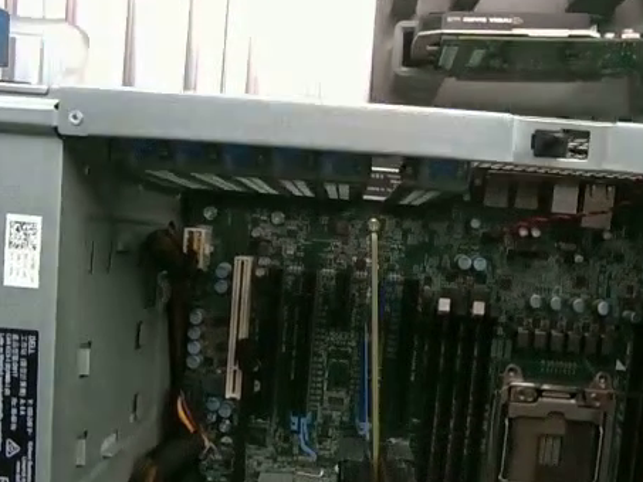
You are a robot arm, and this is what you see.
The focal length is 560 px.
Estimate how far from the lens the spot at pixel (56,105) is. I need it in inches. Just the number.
7.9
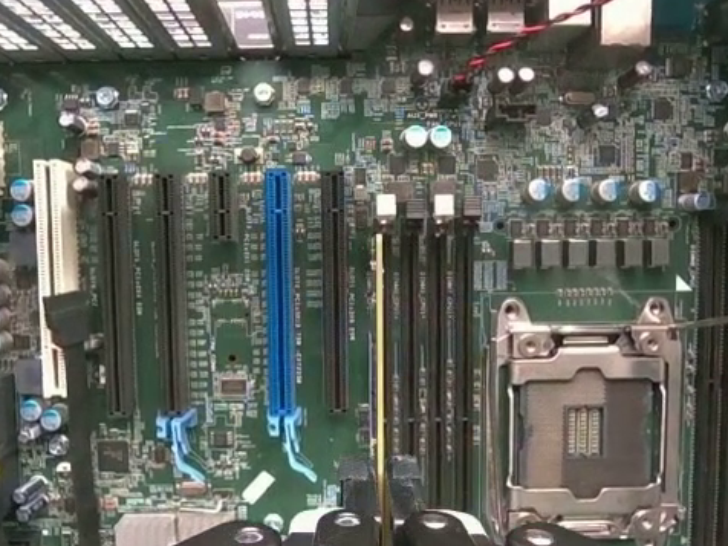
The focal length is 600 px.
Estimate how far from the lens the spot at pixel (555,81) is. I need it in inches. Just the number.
9.2
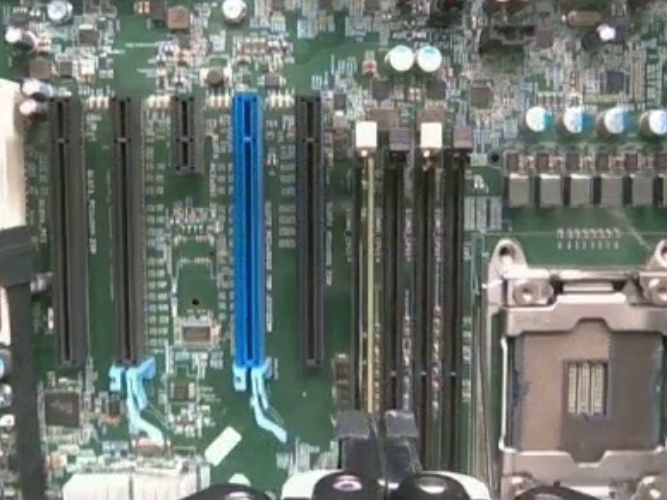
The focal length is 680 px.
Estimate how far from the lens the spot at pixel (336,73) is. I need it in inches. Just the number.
9.0
